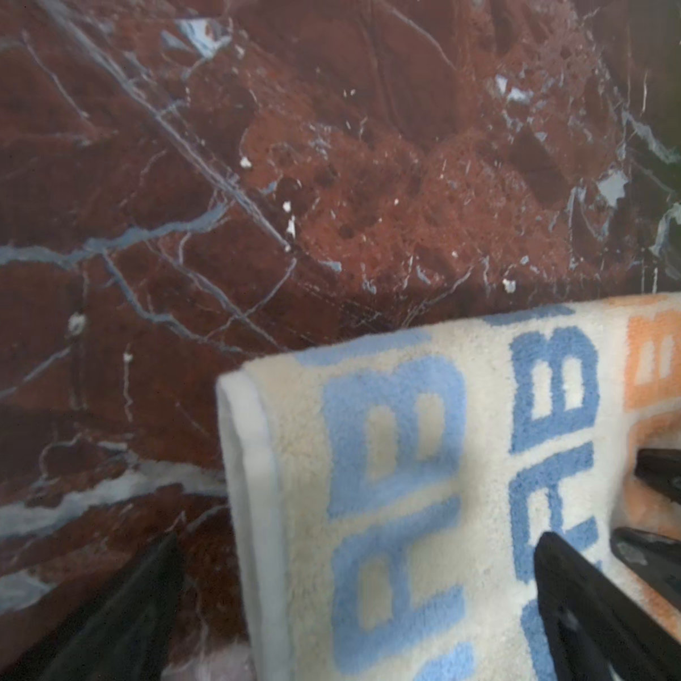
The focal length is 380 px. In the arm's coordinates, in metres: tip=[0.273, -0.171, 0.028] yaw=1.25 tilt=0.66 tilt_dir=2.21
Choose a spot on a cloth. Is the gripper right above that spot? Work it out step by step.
Cloth: at (412, 448)
Spot straight below the gripper: (353, 560)
Gap right in the picture ≈ 0.014 m
Gap up in the picture ≈ 0.025 m
Picture right, in the arm's axes = (cos(yaw), sin(yaw)) = (cos(1.25), sin(1.25)) = (0.315, 0.949)
Picture up, in the arm's axes = (-sin(yaw), cos(yaw)) = (-0.949, 0.315)
Move = gap right × picture right + gap up × picture up = 0.014 × (0.315, 0.949) + 0.025 × (-0.949, 0.315) = (-0.019, 0.021) m
New position = tip + move = (0.273, -0.171) + (-0.019, 0.021) = (0.254, -0.150) m
Length of the move = √((-0.019)² + 0.021²) = 0.028 m
Lined up (within 0.02 m)? 0.028 ≥ 0.02, so no
